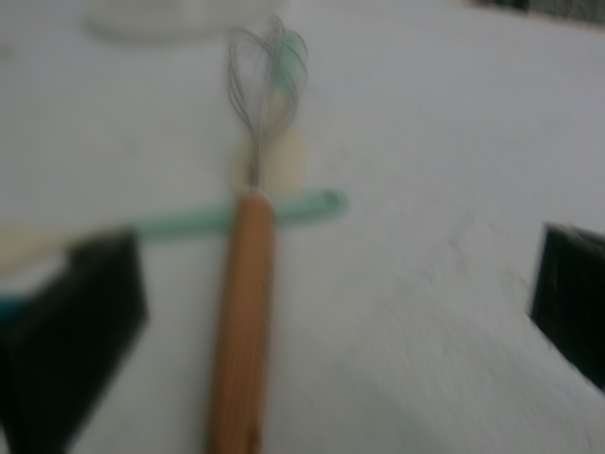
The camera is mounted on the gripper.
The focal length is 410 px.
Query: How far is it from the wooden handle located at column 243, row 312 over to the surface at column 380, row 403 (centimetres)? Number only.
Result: 5.5
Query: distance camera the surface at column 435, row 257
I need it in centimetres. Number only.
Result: 18.0
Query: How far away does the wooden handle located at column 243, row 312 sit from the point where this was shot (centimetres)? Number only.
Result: 13.8
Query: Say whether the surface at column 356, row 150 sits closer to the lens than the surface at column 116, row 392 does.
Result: No
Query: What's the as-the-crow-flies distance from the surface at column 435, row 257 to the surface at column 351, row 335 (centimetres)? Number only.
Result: 5.4
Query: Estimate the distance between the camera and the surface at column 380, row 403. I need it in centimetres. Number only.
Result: 13.8
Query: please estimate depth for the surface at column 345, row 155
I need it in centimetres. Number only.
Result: 23.4
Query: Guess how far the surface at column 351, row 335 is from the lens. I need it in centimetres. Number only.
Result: 15.6
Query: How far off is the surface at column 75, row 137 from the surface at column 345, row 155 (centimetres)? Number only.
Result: 17.5
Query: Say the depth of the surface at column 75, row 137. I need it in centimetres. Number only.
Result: 26.1
